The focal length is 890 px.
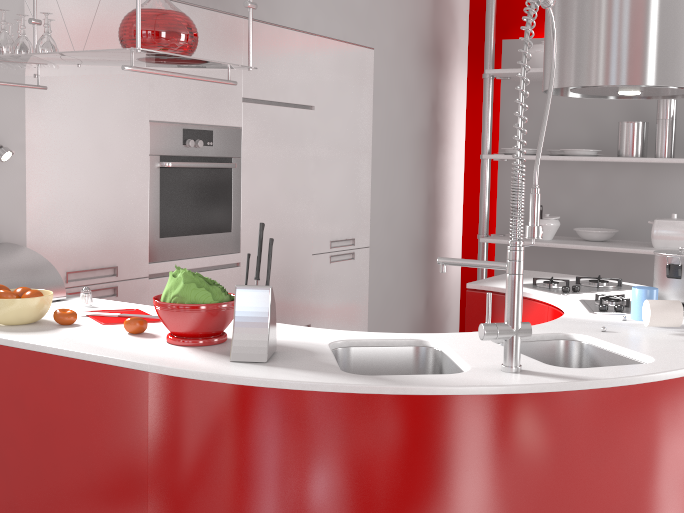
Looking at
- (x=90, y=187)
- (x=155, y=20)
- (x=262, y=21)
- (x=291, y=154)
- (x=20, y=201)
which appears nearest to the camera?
(x=155, y=20)

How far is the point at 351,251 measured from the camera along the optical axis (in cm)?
514

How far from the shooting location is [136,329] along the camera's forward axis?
8.11 feet

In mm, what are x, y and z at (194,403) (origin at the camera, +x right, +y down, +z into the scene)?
(-338, 338, 2085)

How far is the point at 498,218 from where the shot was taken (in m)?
5.91

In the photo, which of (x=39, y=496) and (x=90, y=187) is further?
(x=90, y=187)

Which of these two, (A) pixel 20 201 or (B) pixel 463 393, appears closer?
(B) pixel 463 393

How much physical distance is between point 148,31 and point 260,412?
1.05 meters

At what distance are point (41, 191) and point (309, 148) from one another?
1.70 m

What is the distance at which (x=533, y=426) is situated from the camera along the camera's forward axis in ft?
6.52

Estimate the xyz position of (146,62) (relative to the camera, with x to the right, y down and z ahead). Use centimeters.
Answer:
(-53, -53, 246)

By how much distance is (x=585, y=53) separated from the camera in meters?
3.00

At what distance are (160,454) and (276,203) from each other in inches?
97.3

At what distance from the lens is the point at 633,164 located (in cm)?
539

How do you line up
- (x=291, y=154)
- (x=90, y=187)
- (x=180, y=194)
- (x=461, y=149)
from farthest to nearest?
(x=461, y=149), (x=291, y=154), (x=180, y=194), (x=90, y=187)

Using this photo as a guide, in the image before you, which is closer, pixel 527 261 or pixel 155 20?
pixel 155 20

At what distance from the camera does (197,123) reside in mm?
3976

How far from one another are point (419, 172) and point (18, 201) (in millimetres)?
3046

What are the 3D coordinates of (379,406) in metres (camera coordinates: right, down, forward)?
(0.08, 0.33, 1.96)

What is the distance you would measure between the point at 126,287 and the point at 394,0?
263cm

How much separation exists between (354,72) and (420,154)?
37.1 inches

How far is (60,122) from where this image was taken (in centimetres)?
336

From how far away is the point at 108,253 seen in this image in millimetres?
3606
